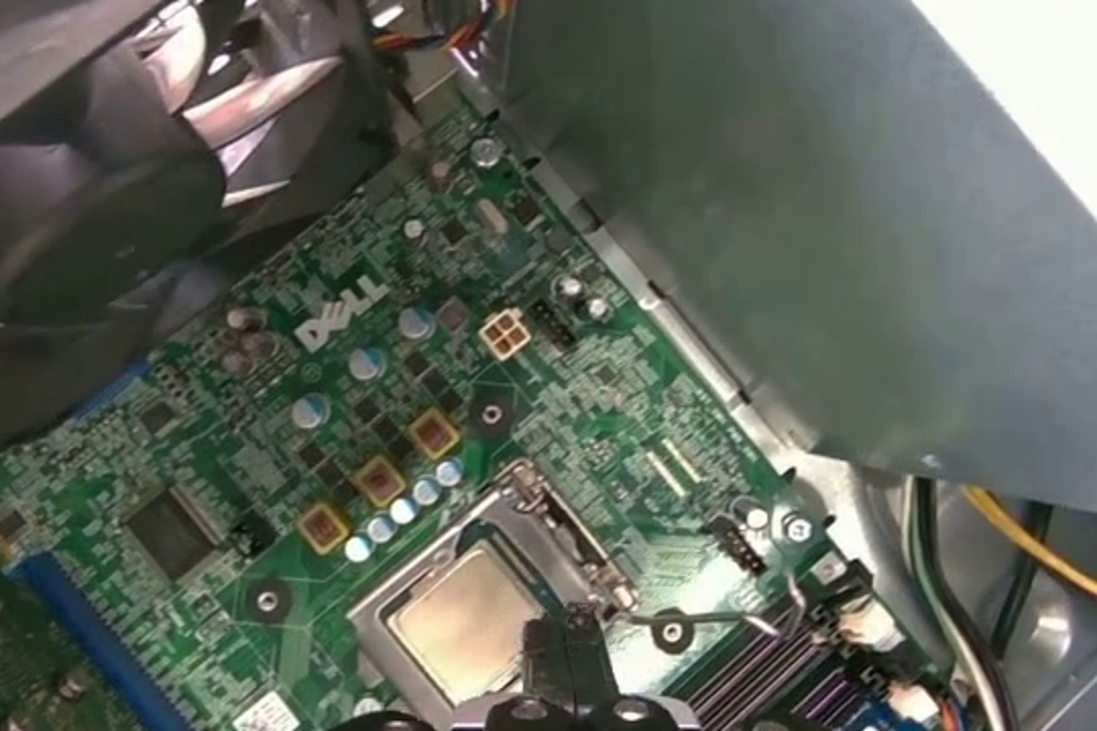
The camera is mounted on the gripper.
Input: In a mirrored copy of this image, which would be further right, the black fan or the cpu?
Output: the black fan
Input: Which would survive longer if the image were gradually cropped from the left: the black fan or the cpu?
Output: the cpu
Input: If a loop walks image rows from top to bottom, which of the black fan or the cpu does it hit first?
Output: the black fan
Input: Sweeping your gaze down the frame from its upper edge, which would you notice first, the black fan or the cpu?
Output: the black fan
